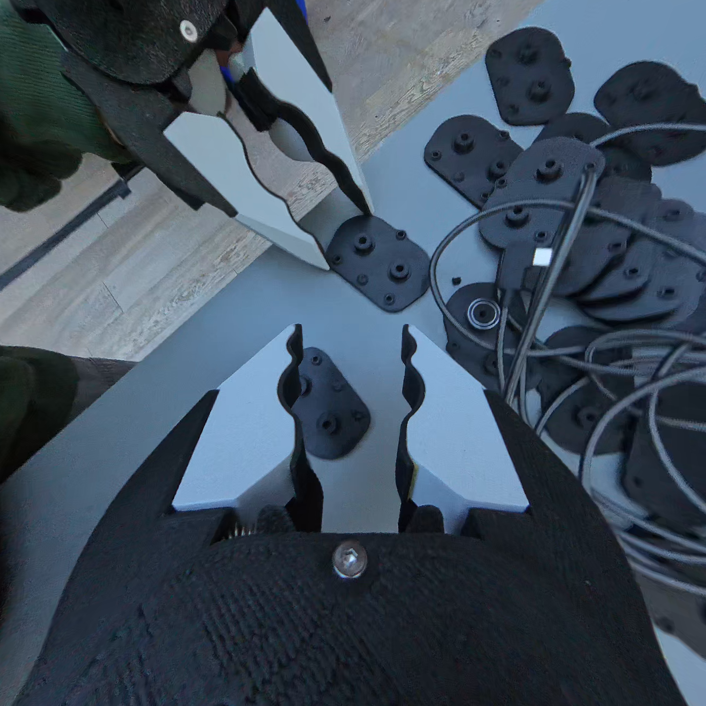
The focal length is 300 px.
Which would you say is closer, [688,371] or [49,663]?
[49,663]

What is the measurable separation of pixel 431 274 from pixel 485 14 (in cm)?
150.6

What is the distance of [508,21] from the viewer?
1027 mm

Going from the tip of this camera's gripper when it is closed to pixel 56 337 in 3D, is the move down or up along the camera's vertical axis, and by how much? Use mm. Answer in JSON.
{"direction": "up", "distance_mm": 47}

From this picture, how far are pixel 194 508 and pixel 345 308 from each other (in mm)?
149

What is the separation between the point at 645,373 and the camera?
0.14 m

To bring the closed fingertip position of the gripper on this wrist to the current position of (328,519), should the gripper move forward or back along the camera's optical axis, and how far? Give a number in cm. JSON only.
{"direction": "forward", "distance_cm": 2.5}

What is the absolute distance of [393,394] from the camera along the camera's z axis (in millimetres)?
183

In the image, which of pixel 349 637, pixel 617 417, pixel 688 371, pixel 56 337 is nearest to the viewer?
pixel 349 637

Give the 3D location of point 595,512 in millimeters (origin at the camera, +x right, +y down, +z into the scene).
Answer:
(50, 33, 61)

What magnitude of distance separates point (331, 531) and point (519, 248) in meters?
0.19

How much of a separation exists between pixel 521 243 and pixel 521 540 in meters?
0.14

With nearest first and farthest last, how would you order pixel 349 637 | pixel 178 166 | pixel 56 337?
pixel 349 637 → pixel 178 166 → pixel 56 337

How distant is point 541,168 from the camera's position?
0.17 metres

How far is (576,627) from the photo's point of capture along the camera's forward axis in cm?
4.3

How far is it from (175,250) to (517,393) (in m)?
1.27

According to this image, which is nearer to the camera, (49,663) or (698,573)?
(49,663)

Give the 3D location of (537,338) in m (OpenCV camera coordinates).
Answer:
(0.109, -0.009, 0.175)

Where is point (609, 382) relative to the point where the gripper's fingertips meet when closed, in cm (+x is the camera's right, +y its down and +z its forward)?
(13.9, 3.0, 0.6)

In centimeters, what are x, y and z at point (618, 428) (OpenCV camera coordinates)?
(14.3, 4.1, 15.9)

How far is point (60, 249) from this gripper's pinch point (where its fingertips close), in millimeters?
1596

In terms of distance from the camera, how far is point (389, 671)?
0.128 feet

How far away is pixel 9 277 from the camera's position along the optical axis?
3.910ft

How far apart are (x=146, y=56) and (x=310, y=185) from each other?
3.462 ft

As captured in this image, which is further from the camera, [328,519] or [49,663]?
[328,519]

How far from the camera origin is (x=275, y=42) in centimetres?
13.3

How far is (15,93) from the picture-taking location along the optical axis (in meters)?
0.13
